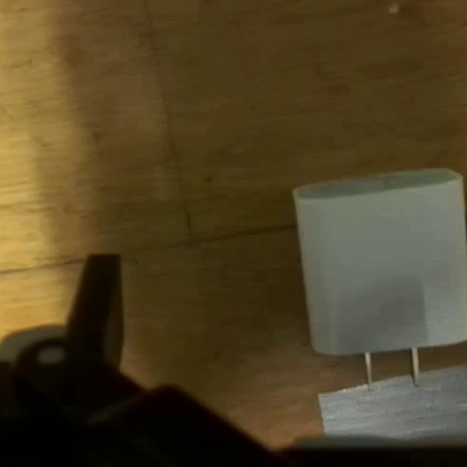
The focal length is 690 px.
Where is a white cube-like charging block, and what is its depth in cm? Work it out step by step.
Position in the image: (381, 222)
Edge pixels: (304, 271), (466, 253)
Apparent span = √((466 − 304)² + (271 − 253)²) = 163 px
Actual span ≈ 3.8 cm
Depth = focal length × actual span / apparent span = 690 × 3.8 / 163 = 16.1 cm
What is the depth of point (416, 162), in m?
0.193
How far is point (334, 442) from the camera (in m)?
0.096
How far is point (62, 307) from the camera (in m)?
0.214
